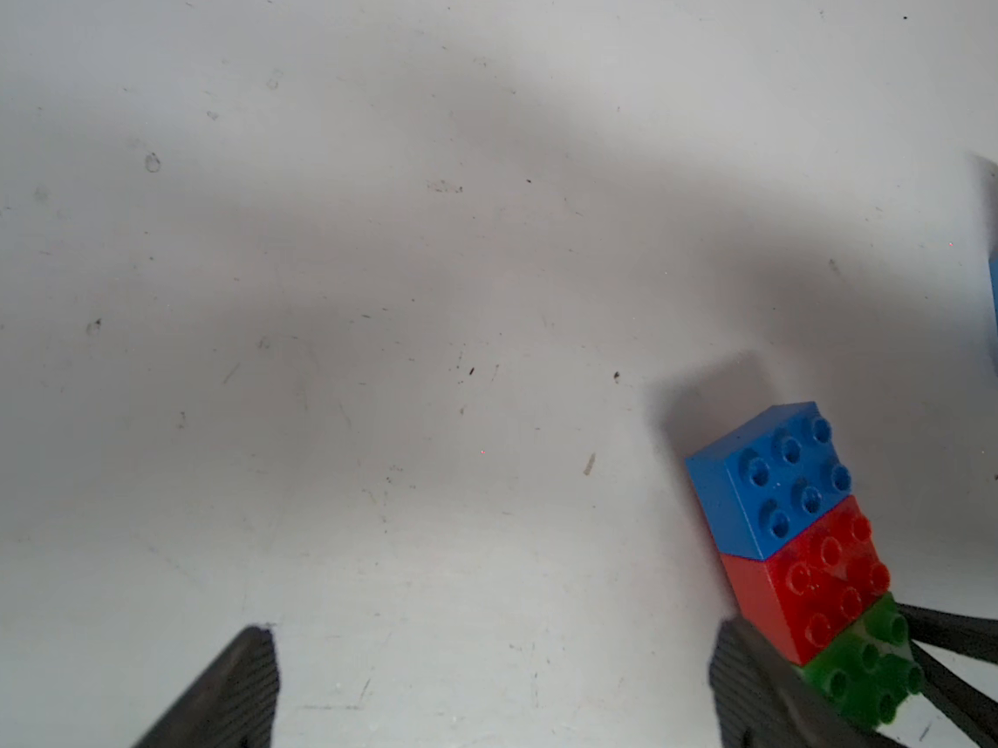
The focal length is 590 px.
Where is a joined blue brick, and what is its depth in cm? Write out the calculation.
Pixel: (768, 476)
Endpoints: (707, 520), (832, 444)
Size in the image = sqrt((832 - 707)^2 + (520 - 444)^2) = 146 px
Physical size ≈ 5.2 cm
Distance from the camera = focal length * physical size / size in the image = 590 * 5.2 / 146 = 21.0 cm
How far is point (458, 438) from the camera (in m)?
0.196
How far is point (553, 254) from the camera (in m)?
0.225
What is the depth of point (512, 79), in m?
0.235
